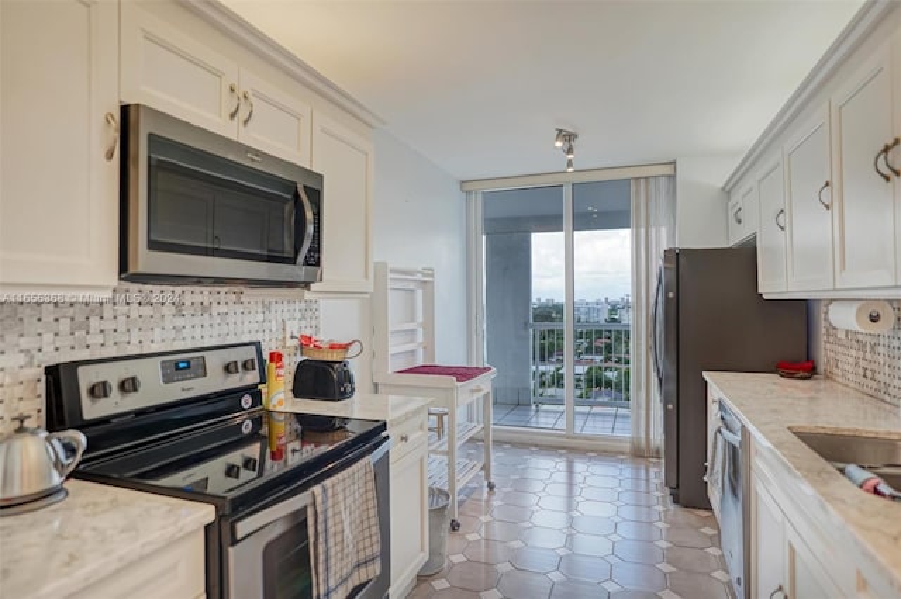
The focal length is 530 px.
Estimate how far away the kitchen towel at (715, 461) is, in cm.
262.2
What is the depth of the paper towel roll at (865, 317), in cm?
206.2
